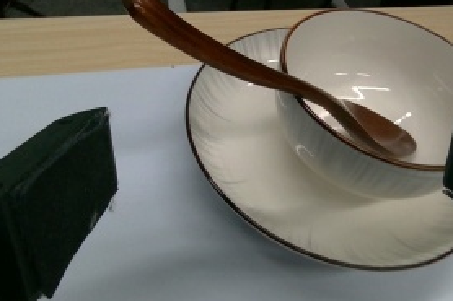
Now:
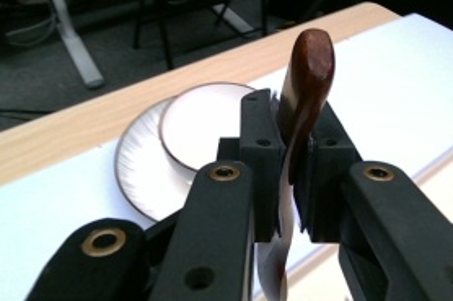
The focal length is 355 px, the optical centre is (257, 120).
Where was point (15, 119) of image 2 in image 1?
hidden
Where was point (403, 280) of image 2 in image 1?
on the gripper
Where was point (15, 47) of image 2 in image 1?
out of view
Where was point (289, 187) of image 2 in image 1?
moved
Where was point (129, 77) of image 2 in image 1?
hidden
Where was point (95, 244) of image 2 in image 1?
on the gripper
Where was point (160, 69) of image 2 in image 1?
hidden
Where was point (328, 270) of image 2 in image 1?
out of view
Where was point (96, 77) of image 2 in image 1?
hidden
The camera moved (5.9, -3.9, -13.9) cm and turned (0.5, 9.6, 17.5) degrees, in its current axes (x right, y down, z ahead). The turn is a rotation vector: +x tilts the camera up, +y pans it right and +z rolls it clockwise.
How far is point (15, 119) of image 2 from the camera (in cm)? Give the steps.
In image 1: hidden, so can't triangulate
Depth: about 126.0 cm
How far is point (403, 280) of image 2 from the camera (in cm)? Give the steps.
In image 1: it moves with the camera, so can't triangulate
Depth: about 5.3 cm
